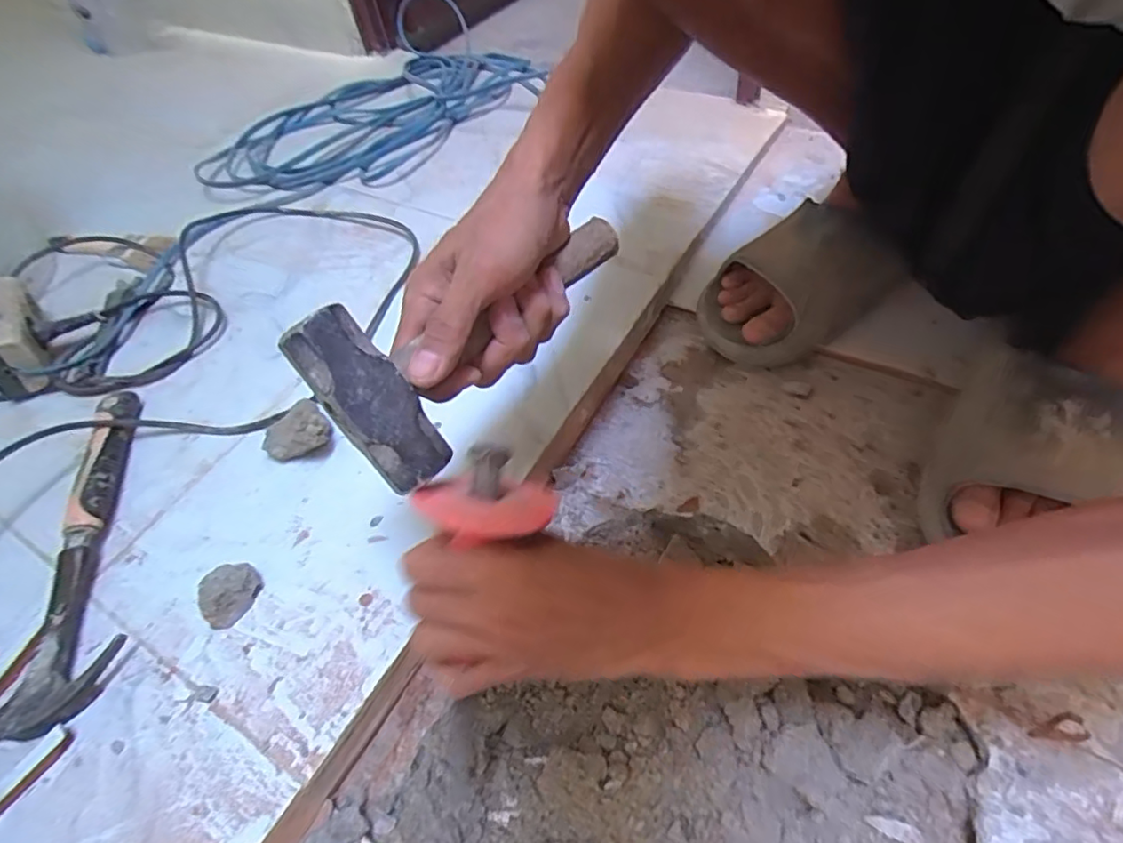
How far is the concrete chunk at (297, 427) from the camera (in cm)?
50.2
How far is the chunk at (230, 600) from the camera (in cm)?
42.7
